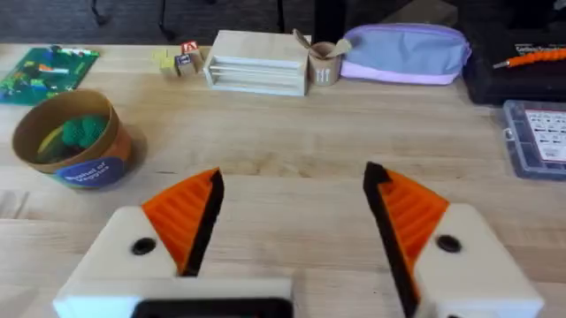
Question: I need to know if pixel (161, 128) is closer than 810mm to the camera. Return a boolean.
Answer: True

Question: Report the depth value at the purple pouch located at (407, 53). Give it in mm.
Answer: 592mm

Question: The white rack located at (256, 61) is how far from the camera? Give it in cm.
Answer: 61.1cm

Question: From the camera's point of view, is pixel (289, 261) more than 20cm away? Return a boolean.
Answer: True

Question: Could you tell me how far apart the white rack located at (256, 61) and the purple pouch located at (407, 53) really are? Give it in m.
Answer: 0.278m

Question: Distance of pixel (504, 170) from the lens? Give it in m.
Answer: 0.520m

